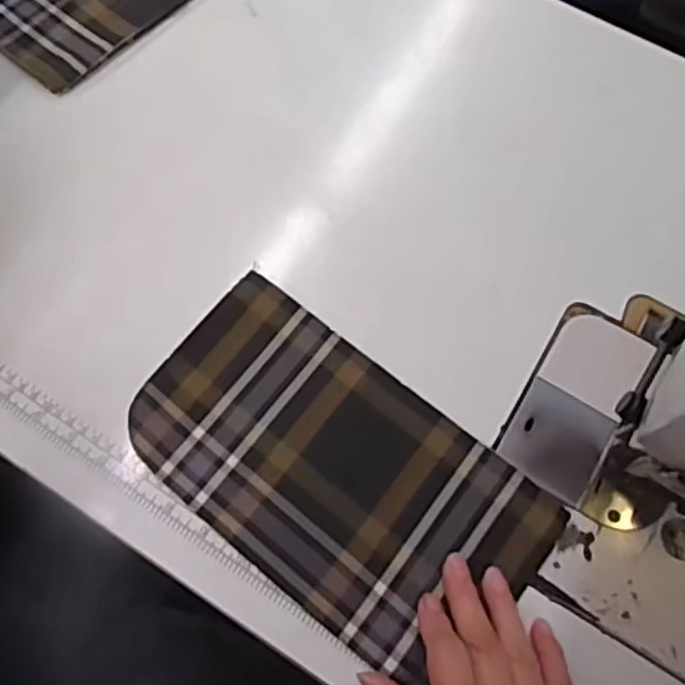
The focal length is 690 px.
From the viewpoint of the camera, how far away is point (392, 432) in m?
0.444

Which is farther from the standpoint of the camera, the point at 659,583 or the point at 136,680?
the point at 136,680

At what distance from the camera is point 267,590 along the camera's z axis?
0.398 meters

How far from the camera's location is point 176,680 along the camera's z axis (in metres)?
0.527

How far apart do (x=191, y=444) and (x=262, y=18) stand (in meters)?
0.346

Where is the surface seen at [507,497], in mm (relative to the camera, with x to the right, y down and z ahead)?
(95, 94, 435)

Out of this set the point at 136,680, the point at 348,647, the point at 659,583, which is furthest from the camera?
the point at 136,680

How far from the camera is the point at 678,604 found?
1.405ft

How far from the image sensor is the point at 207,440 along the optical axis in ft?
1.383

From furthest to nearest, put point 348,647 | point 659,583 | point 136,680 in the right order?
point 136,680
point 659,583
point 348,647

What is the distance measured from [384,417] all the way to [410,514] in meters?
0.061

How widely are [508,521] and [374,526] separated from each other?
3.13 inches

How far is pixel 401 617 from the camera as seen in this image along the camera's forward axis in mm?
402

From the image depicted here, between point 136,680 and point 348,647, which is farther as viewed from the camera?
point 136,680

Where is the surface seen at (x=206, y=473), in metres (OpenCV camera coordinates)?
(-0.085, 0.081, 0.414)

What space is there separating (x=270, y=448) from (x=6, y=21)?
387mm

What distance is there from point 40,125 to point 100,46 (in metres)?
0.077

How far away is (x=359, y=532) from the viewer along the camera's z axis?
0.418 meters

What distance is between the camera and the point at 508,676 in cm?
36.6

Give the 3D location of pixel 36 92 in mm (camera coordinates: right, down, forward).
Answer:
(-230, -187, 491)

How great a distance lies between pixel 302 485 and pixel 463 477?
0.324ft

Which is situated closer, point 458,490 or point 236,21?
point 458,490

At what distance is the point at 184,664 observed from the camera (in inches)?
20.96
